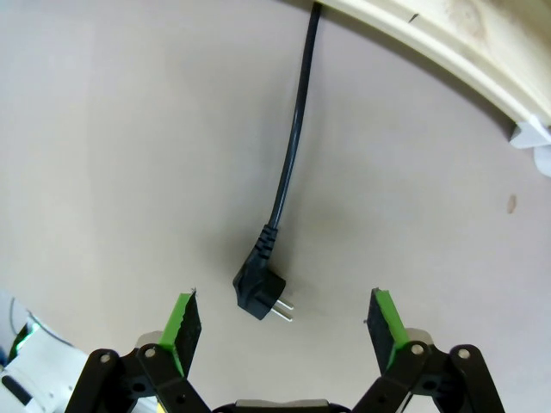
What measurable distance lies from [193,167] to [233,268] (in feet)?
0.283

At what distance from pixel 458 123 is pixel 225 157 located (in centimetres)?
17.9

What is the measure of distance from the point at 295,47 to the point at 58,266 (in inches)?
12.01

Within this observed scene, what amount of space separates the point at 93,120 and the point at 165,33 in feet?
0.314

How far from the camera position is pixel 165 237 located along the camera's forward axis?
24.6 cm

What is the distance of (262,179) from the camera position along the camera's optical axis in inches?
8.94

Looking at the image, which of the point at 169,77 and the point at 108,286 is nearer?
the point at 169,77

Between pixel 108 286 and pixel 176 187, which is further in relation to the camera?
pixel 108 286

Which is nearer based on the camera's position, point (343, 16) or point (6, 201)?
point (343, 16)

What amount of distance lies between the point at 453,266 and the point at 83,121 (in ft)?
1.117

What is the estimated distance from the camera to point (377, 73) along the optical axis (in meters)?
0.200

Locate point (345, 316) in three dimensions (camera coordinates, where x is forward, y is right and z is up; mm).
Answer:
(246, 58, -86)

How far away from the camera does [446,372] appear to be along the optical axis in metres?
0.082

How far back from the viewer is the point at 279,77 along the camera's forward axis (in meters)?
0.208

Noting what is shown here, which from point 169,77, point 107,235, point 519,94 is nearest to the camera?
point 519,94

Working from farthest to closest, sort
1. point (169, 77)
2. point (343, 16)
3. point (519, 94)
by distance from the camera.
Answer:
point (169, 77)
point (343, 16)
point (519, 94)

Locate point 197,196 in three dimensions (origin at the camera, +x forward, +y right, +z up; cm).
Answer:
(23.5, -6.0, 1.3)

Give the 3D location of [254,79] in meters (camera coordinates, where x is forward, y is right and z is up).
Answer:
(0.210, -0.016, 0.096)

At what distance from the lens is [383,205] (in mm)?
222

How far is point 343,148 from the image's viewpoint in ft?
0.708

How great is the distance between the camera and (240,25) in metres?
0.201

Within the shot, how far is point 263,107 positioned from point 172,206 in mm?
104

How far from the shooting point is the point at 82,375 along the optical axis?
7.6 cm
